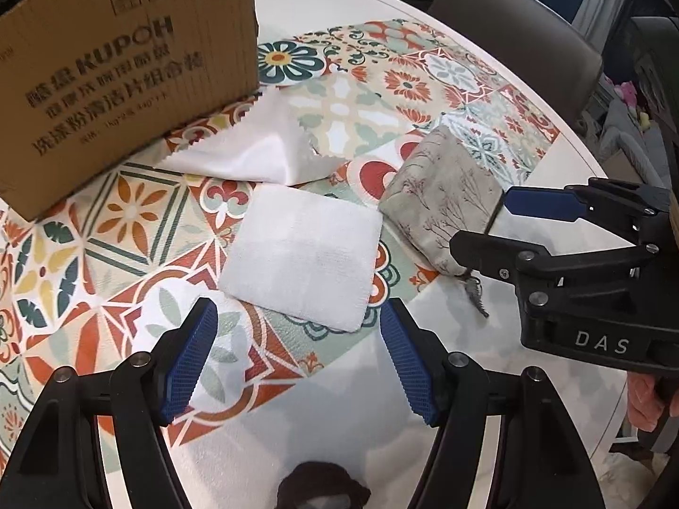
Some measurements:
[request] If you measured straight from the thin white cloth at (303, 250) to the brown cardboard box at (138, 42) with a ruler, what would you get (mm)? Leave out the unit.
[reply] 164
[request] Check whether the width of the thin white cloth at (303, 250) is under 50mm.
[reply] no
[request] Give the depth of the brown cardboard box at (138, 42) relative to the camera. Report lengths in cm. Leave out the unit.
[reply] 12.9
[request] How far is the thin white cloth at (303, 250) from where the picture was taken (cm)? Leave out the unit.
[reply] 16.4
